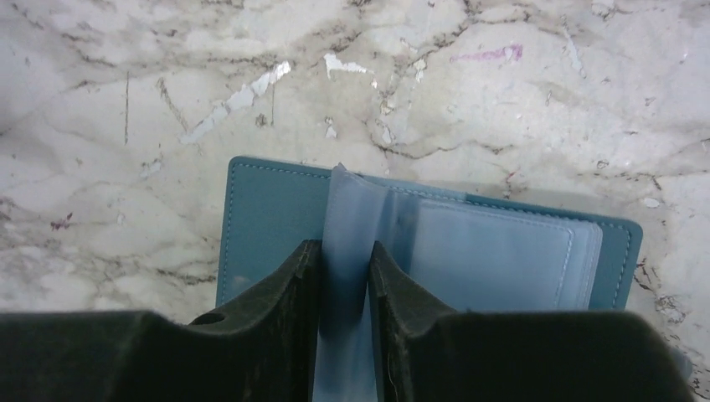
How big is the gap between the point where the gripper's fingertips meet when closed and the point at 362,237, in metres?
0.025

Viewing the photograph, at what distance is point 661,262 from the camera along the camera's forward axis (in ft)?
0.452

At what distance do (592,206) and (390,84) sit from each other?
9.2cm

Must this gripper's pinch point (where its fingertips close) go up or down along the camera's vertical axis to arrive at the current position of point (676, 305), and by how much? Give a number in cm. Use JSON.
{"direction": "down", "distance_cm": 2.1}

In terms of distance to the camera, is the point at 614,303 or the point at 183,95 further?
the point at 183,95

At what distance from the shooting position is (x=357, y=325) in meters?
0.129

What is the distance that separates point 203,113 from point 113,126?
46 mm

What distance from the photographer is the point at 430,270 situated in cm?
13.9

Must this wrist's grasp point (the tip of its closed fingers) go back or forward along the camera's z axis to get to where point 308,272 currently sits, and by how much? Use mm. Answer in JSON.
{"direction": "back", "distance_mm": 42}

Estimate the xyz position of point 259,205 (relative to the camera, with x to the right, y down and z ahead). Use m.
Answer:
(-0.041, 0.001, 0.151)

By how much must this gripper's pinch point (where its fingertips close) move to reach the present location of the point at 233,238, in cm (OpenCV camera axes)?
(-4.8, -0.4, 0.7)

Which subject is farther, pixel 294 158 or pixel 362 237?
pixel 294 158

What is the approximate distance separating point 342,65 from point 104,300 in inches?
6.40

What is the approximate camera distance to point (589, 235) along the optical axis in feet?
0.423

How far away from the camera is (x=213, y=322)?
6.9cm

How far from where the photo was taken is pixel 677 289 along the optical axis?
138 millimetres

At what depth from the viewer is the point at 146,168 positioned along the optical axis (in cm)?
16.6

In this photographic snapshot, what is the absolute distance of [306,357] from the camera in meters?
0.100

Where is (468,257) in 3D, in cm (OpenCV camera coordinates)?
(4.2, 2.0, 13.6)

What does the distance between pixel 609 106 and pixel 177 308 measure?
8.04 inches

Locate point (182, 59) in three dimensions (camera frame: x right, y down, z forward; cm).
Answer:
(-7.5, -6.2, 15.6)

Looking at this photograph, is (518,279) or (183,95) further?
(183,95)

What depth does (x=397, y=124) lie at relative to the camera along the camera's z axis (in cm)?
14.6

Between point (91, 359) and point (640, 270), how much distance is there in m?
0.172

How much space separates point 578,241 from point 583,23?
0.260ft
